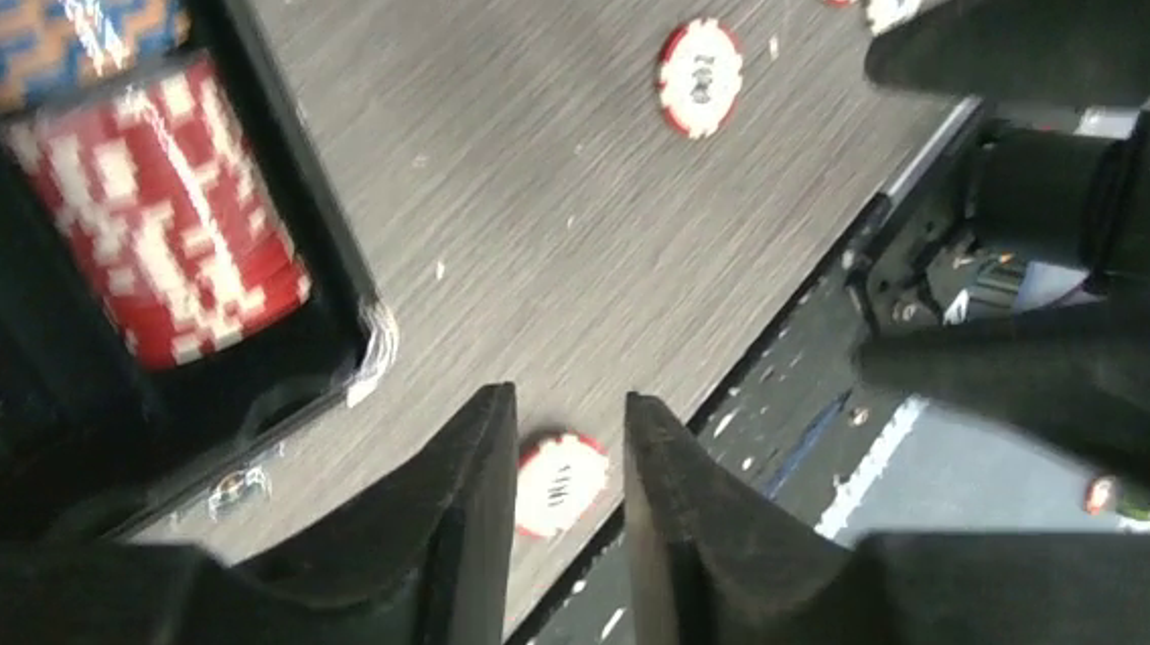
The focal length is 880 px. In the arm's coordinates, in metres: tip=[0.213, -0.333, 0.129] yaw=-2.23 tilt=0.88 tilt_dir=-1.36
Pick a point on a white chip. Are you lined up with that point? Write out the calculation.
White chip: pixel (702, 63)
Going straight down, the gripper lands at: (363, 309)
Gap right in the image ≈ 0.144 m
Gap up in the image ≈ 0.059 m
Image right, in the arm's axes = (cos(yaw), sin(yaw)) = (cos(-2.23), sin(-2.23)) = (-0.612, -0.790)
Image up, in the arm's axes = (-sin(yaw), cos(yaw)) = (0.790, -0.612)
Move = gap right × image right + gap up × image up = 0.144 × (-0.612, -0.790) + 0.059 × (0.790, -0.612) = (-0.042, -0.150) m
New position = tip + move = (0.213, -0.333) + (-0.042, -0.150) = (0.171, -0.483) m
Length of the move = √((-0.042)² + (-0.150)²) = 0.156 m
Lined up (within 0.02 m)? 0.156 ≥ 0.02, so no
